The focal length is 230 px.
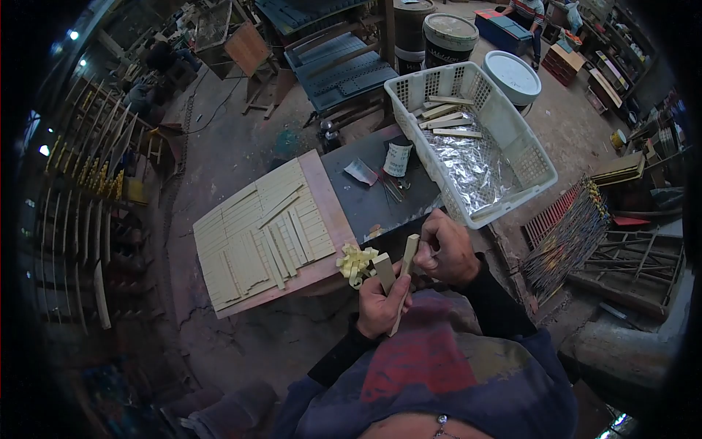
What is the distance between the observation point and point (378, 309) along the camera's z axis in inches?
11.20

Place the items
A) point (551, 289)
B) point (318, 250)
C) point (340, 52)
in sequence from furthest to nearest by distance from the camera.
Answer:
1. point (551, 289)
2. point (340, 52)
3. point (318, 250)

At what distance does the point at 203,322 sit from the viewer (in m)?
1.676

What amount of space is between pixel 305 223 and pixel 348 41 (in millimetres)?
1038

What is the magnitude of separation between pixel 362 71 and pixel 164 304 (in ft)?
10.535

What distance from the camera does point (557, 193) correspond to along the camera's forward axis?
4.152 ft

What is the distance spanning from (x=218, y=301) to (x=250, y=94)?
2349 millimetres

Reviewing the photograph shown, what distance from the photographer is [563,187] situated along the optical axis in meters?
1.270

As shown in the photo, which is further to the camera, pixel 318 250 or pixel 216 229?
pixel 216 229

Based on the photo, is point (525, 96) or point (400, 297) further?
point (525, 96)

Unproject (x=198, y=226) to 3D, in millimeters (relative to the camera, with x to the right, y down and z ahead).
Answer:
(-663, 35, 764)

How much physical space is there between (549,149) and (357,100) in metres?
1.768

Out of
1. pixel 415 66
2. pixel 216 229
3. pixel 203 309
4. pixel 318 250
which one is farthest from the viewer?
pixel 203 309

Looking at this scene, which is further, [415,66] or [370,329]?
[415,66]

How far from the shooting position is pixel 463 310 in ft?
1.447

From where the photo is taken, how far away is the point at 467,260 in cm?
25.8

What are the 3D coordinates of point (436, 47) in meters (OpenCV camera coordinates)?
(0.441, -0.959, 0.935)

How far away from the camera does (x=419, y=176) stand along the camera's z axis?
67.0 cm

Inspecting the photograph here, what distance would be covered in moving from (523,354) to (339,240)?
21.79 inches

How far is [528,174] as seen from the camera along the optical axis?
1.835ft

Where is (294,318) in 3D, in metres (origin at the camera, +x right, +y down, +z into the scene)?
(-0.475, 0.747, 1.519)

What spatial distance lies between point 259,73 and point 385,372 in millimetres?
2841

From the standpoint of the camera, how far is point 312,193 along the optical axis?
70.0 centimetres
